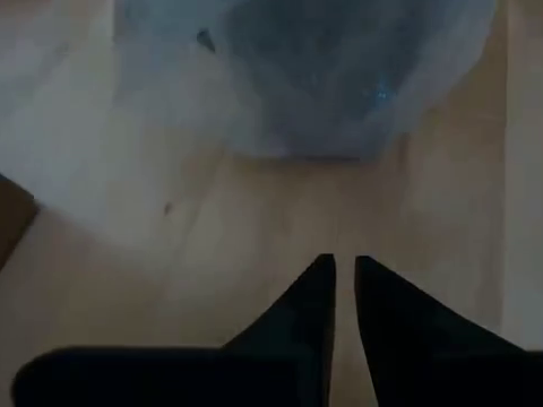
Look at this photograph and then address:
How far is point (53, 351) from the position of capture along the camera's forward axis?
0.513ft

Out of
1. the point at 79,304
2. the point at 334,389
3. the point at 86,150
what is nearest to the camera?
the point at 334,389

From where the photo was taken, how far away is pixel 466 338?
0.186ft

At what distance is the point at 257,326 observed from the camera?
0.07 metres

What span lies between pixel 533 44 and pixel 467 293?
0.486ft

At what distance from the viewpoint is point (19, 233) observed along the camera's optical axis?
180mm

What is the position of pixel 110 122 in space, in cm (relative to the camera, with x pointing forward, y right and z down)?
(20.9, -8.7, -4.4)

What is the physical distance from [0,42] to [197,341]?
9.75 inches

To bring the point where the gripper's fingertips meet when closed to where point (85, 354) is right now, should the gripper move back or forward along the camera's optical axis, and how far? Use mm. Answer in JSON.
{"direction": "back", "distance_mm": 72}

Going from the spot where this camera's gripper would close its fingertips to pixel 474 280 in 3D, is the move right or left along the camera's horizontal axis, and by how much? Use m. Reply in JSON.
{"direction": "right", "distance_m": 0.059}

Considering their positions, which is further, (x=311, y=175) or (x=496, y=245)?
(x=311, y=175)

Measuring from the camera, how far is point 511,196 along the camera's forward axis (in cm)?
14.9

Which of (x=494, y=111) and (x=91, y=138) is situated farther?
(x=91, y=138)

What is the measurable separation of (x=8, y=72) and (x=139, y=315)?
19.0 centimetres

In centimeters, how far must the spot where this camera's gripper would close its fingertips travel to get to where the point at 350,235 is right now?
4.9

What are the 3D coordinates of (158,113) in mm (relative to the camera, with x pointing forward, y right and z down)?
(207, -61, -49)

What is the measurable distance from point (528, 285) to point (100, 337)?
0.561ft

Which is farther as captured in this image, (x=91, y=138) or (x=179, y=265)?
(x=91, y=138)

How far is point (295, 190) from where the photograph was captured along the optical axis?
169 millimetres

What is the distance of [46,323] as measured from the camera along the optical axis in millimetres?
160

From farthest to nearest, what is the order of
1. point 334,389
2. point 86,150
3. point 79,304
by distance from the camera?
point 86,150, point 79,304, point 334,389

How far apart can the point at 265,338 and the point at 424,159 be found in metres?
0.13

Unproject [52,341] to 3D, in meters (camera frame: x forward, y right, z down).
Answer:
(0.156, -0.088, 0.056)

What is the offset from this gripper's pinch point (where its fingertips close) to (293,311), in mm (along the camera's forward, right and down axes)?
(-39, -17, 0)

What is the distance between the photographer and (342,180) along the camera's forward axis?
6.60 inches

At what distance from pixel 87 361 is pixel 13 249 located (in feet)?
0.57

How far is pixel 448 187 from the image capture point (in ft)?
0.51
